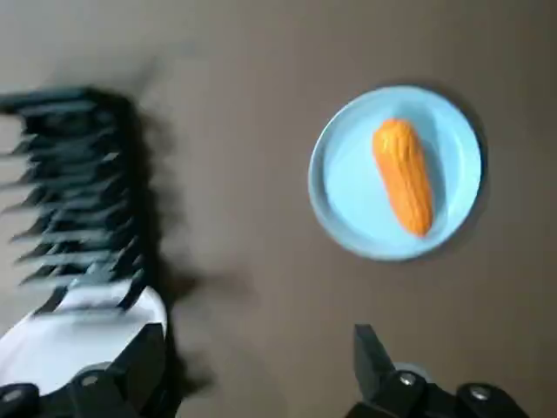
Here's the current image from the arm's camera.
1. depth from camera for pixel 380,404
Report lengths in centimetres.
Looks like 8.1 cm.
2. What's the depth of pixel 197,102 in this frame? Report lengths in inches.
It's roughly 14.7 in from the lens.
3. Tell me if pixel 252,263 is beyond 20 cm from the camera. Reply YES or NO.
YES
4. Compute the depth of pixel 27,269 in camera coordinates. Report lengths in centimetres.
About 42.1 cm from the camera.
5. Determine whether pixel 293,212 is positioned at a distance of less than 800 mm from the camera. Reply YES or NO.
YES
